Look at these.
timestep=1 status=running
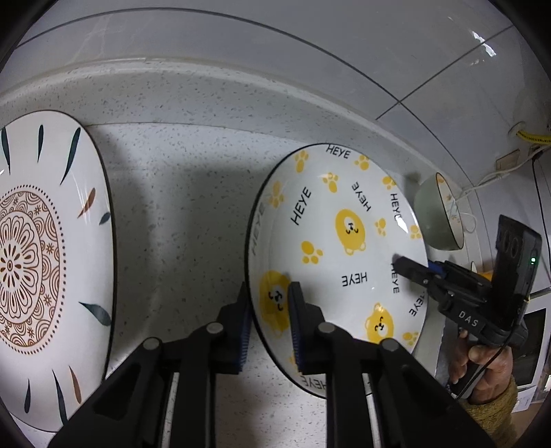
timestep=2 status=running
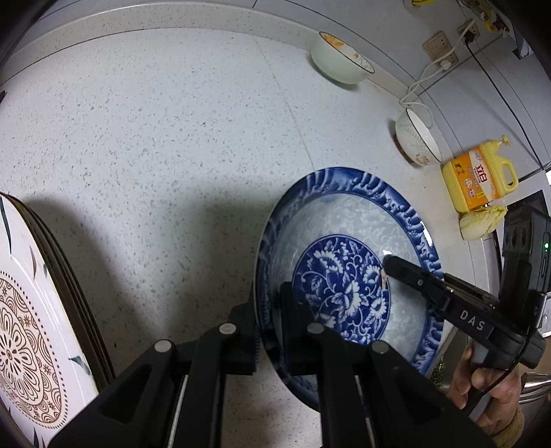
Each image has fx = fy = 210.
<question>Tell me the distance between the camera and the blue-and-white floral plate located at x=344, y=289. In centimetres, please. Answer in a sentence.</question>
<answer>The blue-and-white floral plate located at x=344, y=289 sits 13.4 cm from the camera.</answer>
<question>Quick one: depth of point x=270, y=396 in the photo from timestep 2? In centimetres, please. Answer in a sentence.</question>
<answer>From where the picture was taken, point x=270, y=396 in the photo from timestep 2 is about 11.3 cm away.</answer>
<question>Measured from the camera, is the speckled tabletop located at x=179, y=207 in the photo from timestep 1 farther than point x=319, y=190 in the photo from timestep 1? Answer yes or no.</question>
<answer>no</answer>
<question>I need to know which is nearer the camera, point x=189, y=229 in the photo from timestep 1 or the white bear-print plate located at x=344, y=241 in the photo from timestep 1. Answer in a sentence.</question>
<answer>Measured from the camera, the closer of point x=189, y=229 in the photo from timestep 1 and the white bear-print plate located at x=344, y=241 in the photo from timestep 1 is point x=189, y=229 in the photo from timestep 1.</answer>
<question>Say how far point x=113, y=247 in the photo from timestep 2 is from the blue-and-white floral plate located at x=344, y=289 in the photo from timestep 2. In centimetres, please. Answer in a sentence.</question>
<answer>Measured point to point, point x=113, y=247 in the photo from timestep 2 and the blue-and-white floral plate located at x=344, y=289 in the photo from timestep 2 are 15.2 cm apart.</answer>
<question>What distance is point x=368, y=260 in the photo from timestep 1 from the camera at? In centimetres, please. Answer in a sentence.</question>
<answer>The range from the camera to point x=368, y=260 in the photo from timestep 1 is 17.3 cm.</answer>
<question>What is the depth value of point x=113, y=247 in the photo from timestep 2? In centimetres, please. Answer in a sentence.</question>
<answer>Point x=113, y=247 in the photo from timestep 2 sits 10.1 cm from the camera.</answer>
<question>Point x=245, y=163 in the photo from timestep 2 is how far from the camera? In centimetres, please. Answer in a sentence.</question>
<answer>Point x=245, y=163 in the photo from timestep 2 sits 15.6 cm from the camera.</answer>
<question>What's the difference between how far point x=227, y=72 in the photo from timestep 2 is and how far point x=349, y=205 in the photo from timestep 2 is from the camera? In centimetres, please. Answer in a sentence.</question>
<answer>Point x=227, y=72 in the photo from timestep 2 is farther from the camera than point x=349, y=205 in the photo from timestep 2 by 3.9 cm.</answer>
